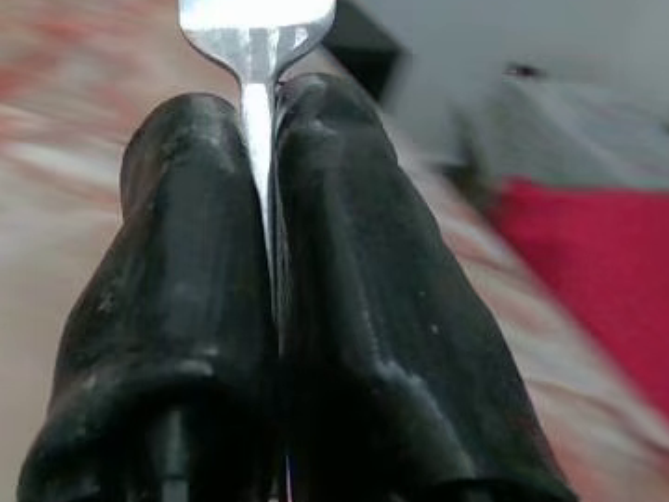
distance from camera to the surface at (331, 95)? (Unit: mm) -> It's about 97mm away.
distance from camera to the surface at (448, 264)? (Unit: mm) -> It's about 70mm away.
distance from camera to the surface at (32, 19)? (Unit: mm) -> It's about 431mm away.
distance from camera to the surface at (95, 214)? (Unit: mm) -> It's about 306mm away.
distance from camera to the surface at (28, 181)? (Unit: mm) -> It's about 308mm away.
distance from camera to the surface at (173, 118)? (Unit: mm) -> It's about 89mm away.
